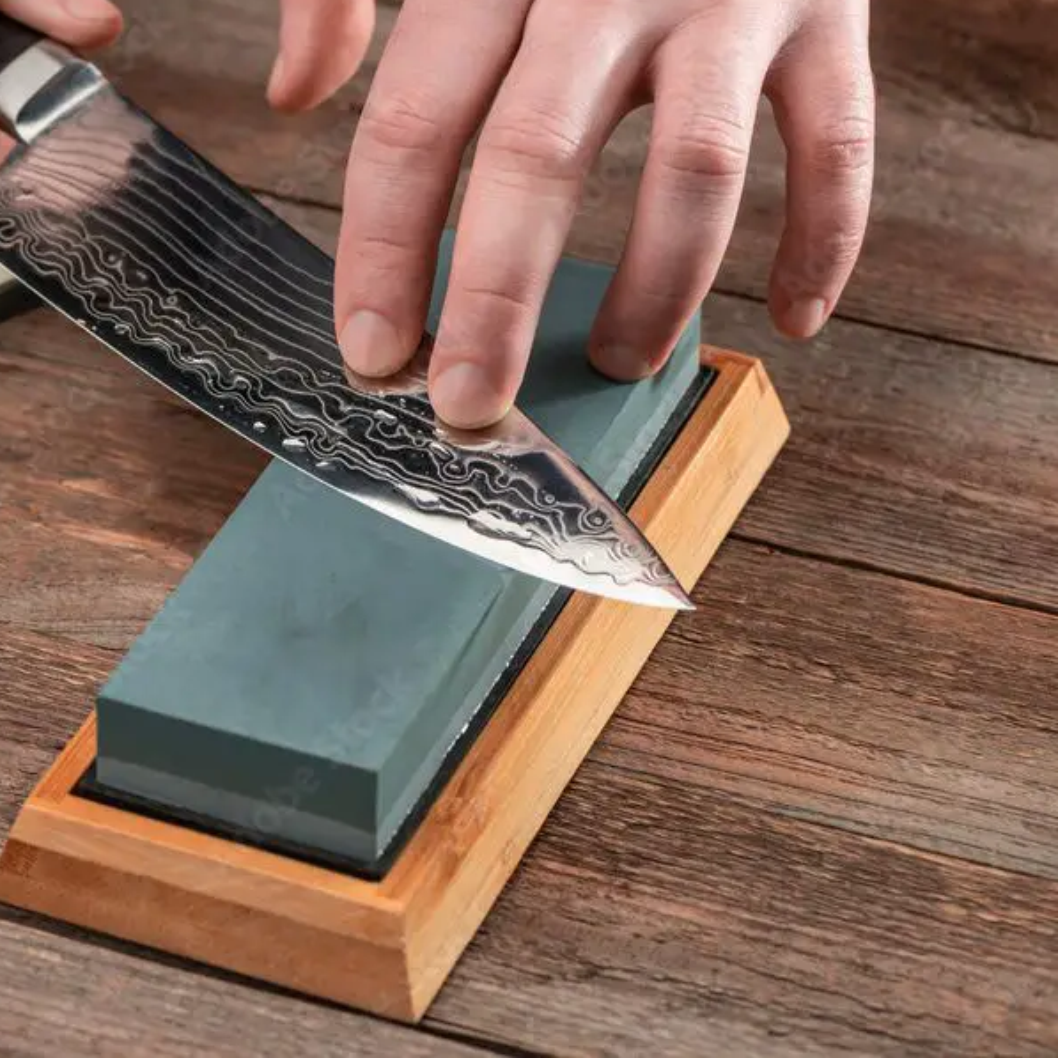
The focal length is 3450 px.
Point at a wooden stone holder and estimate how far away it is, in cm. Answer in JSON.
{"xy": [458, 823], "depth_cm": 66.8}
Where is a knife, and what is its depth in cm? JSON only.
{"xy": [257, 321], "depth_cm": 72.6}
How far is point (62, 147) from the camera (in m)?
0.756
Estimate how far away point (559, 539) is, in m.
0.675
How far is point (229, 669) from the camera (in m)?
0.665
